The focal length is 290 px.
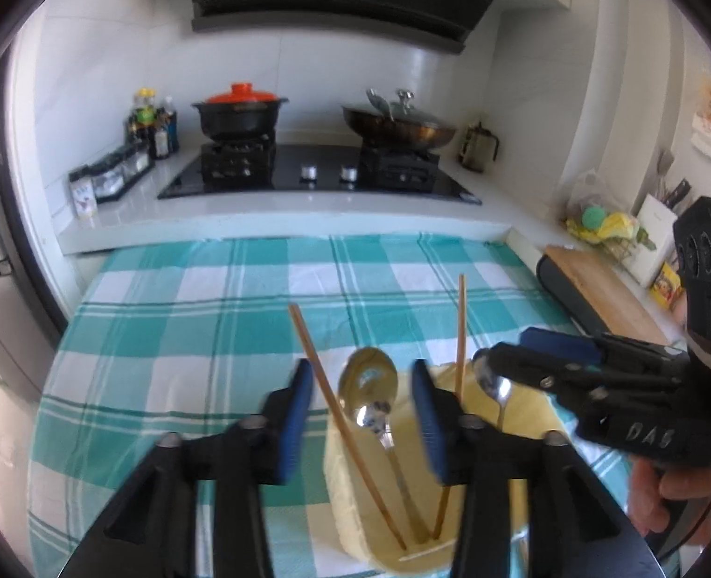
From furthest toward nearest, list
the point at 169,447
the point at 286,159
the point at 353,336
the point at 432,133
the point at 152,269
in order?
1. the point at 286,159
2. the point at 432,133
3. the point at 152,269
4. the point at 353,336
5. the point at 169,447

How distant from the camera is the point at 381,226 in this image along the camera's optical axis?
0.532 metres

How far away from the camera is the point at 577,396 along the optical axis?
3.29 inches

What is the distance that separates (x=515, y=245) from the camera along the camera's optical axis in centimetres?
58.3

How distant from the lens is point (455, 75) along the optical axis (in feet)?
2.682

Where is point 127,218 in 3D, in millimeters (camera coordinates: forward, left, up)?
(415, 441, 137)

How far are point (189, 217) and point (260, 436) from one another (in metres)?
0.477

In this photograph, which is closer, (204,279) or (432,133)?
(204,279)

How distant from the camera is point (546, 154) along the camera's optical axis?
66.2cm

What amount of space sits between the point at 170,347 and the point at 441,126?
0.707m

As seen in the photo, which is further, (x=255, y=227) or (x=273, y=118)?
(x=273, y=118)

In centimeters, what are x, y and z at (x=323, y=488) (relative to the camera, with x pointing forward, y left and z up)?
(21.5, 3.0, -18.0)

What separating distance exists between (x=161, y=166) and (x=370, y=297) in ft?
2.401

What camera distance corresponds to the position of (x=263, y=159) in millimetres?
631

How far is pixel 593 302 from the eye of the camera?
0.385m

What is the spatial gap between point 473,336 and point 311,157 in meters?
0.634

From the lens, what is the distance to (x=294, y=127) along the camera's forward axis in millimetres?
874

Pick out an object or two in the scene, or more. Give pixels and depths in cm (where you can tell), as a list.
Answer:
- checked cloth (199, 334): 32.3 cm
- smaller steel spoon (491, 381)
- wooden board (605, 292): 40.1 cm
- orange lid (241, 97): 51.9 cm
- pale yellow utensil holder (432, 557)
- gas hob (316, 171)
